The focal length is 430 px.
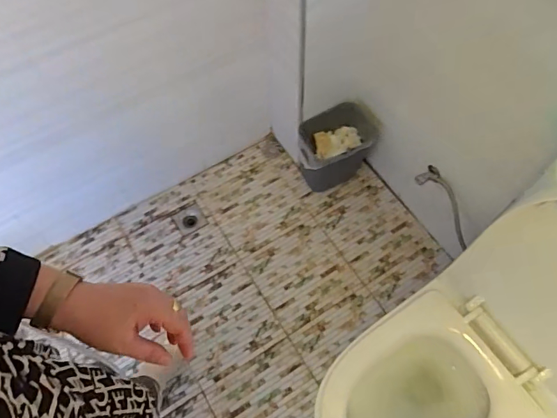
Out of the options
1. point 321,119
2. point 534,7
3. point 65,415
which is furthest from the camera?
point 321,119

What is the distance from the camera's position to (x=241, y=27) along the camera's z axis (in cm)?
115.2

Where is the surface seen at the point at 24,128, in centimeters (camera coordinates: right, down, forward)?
(-64.8, -20.6, 109.1)

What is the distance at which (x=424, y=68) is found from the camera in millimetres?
1240

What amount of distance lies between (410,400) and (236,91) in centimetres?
101.4

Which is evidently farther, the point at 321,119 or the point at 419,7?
the point at 321,119

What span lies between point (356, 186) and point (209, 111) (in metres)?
0.58

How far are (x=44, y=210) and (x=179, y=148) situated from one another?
18.35 inches

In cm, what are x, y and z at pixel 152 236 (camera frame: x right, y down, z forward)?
(-43.9, 9.7, 149.4)

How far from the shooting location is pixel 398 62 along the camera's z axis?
125.1cm

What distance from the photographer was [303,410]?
4.021 ft

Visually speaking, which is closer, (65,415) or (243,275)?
(65,415)

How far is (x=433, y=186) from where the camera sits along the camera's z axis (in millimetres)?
1425

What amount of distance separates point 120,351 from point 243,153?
1282 mm

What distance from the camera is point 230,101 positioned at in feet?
4.61

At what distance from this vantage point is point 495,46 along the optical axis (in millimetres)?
1142

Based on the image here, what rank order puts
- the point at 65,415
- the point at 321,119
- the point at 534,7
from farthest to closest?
the point at 321,119 → the point at 534,7 → the point at 65,415

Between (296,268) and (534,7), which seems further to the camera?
(296,268)

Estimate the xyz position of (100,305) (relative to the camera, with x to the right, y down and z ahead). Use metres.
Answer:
(-0.166, 0.090, 0.398)

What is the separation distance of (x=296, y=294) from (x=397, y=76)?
741 mm

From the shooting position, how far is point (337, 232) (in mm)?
1470

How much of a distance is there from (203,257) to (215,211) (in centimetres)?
17.5

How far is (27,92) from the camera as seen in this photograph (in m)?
1.01
